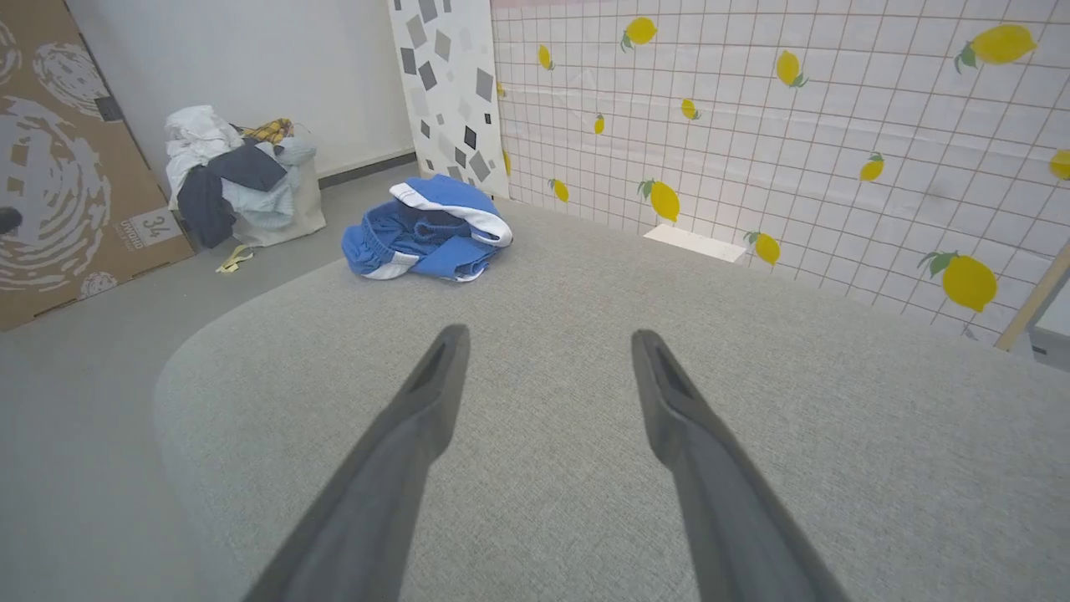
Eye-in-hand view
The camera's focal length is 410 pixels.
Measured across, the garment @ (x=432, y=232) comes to 6.3 inches.
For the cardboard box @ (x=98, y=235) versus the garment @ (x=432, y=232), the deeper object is the cardboard box.
